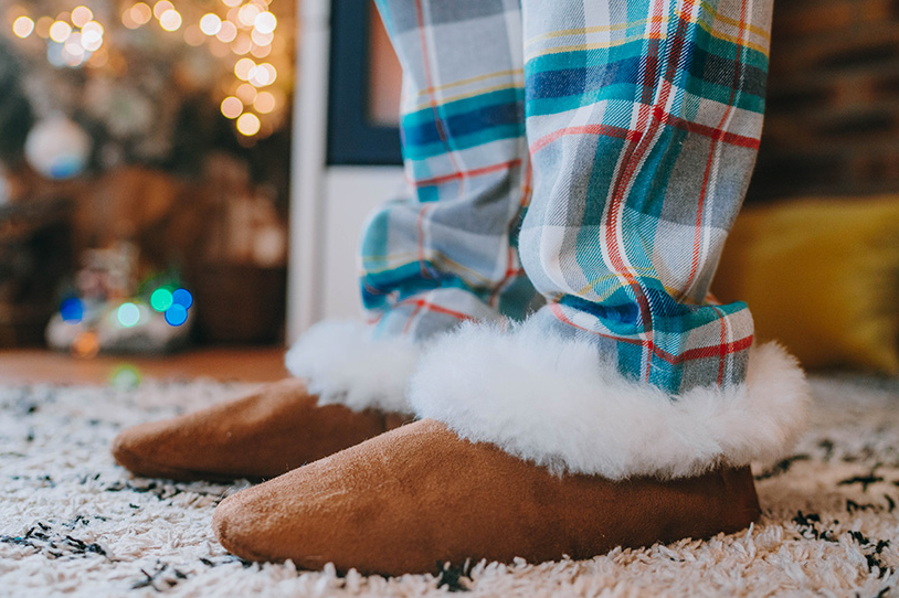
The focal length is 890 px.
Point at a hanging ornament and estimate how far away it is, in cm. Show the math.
Position in the image: (57, 148)
Opposite edges: (27, 136), (87, 159)
Apparent size = sqrt((87 - 27)**2 + (159 - 136)**2) = 64 px
Real size ~ 8.9 cm
Distance from the camera = focal length * real size / apparent size = 890 * 8.9 / 64 = 123.8 cm
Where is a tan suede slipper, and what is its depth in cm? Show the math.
Position in the image: (465, 508)
Opposite edges: (218, 512), (757, 503)
Apparent size = sqrt((757 - 218)**2 + (512 - 503)**2) = 539 px
Real size ~ 25.7 cm
Distance from the camera = focal length * real size / apparent size = 890 * 25.7 / 539 = 42.4 cm
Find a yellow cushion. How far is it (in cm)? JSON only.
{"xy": [829, 275], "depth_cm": 100.7}
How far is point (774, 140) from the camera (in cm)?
128.3
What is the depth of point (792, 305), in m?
1.02
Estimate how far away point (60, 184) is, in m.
1.28
